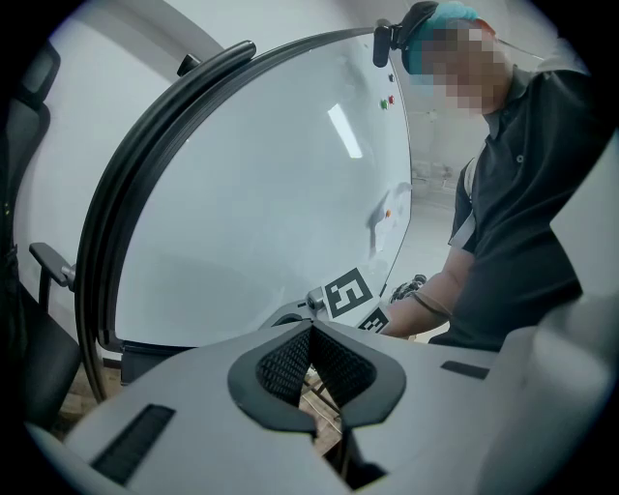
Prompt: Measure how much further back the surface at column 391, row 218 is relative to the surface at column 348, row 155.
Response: Approx. 306 millimetres.

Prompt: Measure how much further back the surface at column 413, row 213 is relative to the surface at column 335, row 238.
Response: Approx. 2169 millimetres.

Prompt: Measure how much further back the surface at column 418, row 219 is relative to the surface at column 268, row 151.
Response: Approx. 2227 millimetres.

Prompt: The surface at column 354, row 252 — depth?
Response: Approx. 390 millimetres.

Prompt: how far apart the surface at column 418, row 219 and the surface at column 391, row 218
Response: Approx. 2538 millimetres.

